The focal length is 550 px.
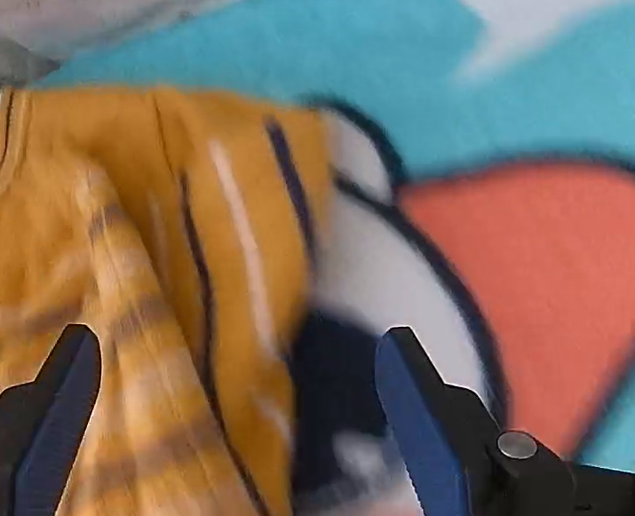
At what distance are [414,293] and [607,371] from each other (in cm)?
7.4

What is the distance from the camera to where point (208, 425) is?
154mm

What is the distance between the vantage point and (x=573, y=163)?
0.18 metres

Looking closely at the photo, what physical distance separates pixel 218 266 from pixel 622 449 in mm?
151

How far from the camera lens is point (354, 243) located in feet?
0.66

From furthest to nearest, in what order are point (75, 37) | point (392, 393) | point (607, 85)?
point (75, 37) → point (607, 85) → point (392, 393)

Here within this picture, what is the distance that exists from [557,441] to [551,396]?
15mm

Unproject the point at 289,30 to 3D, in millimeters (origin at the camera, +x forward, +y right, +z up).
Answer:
(236, -11, 104)

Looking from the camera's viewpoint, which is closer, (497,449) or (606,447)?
(497,449)

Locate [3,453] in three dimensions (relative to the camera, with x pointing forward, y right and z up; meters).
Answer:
(0.068, -0.045, -0.031)

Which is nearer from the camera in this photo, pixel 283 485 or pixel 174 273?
pixel 283 485

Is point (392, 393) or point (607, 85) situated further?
point (607, 85)

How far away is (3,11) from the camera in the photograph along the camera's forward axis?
221 millimetres

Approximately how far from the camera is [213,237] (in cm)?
18.7

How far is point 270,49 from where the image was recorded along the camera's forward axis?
0.24 m

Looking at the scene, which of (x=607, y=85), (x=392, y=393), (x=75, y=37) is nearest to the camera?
(x=392, y=393)

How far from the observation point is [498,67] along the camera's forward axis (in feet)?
0.67

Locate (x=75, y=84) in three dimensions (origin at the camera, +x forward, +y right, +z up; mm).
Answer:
(270, -134, 95)

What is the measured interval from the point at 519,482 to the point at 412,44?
0.627 ft

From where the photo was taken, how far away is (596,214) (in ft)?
0.57

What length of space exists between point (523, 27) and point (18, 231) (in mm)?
250

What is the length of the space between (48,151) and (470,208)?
0.20 m

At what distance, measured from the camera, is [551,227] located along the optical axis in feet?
0.59
